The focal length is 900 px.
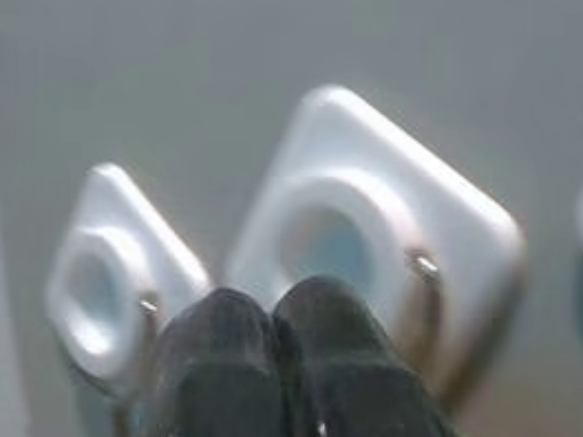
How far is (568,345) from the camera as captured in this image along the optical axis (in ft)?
0.346

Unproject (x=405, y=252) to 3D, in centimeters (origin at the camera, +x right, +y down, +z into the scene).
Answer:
(1.4, 0.4, 11.7)

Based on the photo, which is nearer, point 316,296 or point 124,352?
point 316,296

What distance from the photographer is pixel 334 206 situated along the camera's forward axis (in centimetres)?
12.6

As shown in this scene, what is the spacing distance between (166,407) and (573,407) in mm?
55

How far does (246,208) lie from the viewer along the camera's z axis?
14.1 cm

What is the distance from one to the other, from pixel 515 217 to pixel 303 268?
0.110 ft

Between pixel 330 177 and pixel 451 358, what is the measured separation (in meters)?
0.029

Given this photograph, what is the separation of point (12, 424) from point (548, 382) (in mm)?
149

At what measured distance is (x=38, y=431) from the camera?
7.93 inches

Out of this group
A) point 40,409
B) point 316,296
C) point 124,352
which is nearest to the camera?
point 316,296

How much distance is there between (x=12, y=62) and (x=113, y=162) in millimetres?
53

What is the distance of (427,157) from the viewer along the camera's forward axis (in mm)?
117

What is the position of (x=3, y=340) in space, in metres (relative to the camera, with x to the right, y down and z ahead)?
(-0.071, 0.030, 0.216)

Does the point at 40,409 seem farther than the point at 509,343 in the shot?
Yes

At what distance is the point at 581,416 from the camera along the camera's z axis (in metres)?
0.104

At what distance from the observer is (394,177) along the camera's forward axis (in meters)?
0.119

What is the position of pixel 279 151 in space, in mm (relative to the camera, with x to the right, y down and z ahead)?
(-2, -10, 134)

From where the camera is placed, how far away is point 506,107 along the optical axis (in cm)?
11.0

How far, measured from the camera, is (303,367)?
0.080 meters

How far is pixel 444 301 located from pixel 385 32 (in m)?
0.036

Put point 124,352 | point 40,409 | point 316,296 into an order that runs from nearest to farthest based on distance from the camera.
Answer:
1. point 316,296
2. point 124,352
3. point 40,409

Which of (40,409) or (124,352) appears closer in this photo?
(124,352)
